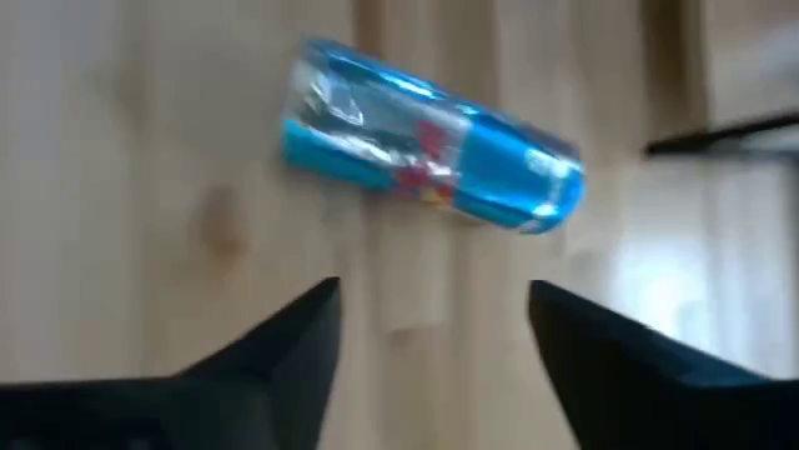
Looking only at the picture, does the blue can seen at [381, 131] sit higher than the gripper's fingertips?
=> Yes.
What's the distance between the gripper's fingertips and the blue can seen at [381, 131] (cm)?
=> The blue can seen at [381, 131] is 7.7 centimetres away.
